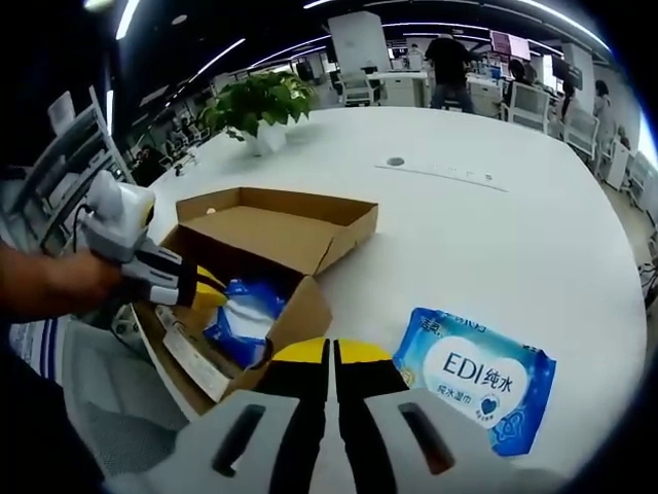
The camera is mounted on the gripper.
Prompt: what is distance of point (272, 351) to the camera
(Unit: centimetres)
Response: ~14.9 cm.

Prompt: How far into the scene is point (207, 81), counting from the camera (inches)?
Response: ~170.2 in.

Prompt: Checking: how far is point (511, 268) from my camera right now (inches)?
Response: ~8.3 in.

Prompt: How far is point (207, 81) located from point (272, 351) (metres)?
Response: ~7.402 m.

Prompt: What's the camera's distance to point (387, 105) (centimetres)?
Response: ~267.5 cm.

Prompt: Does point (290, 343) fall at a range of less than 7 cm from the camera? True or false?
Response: False.

